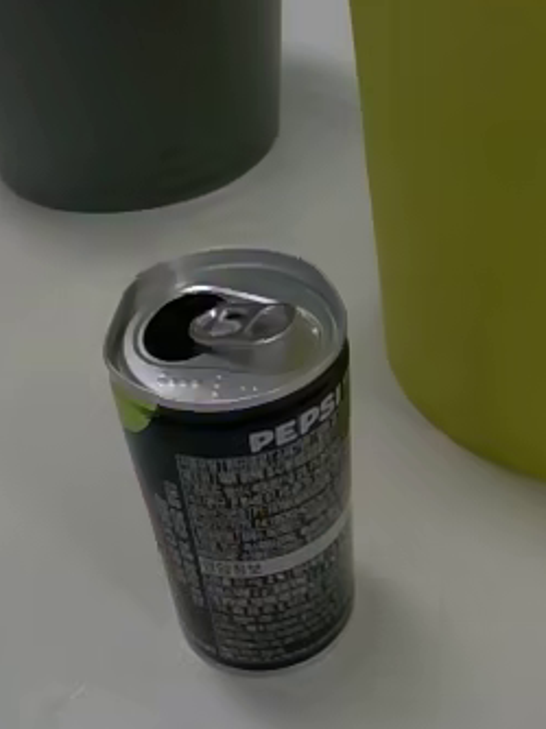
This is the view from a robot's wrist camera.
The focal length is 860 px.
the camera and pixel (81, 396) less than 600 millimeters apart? yes
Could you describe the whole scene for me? An opened, dark Pepsi can with small printed text on its side stands on a pale, plain surface. Behind it on the left is the lower part of a dark gray container, and on the right is part of a large yellow-green one.
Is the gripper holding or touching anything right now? No gripper is visible in the photo, and nothing appears to be held or touched.
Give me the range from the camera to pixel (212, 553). 192 millimeters
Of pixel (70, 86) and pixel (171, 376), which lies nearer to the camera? pixel (171, 376)
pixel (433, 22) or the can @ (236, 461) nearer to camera the can @ (236, 461)
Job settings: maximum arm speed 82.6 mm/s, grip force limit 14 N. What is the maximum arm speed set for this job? 82.6 mm/s
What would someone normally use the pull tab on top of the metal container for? Opening the can
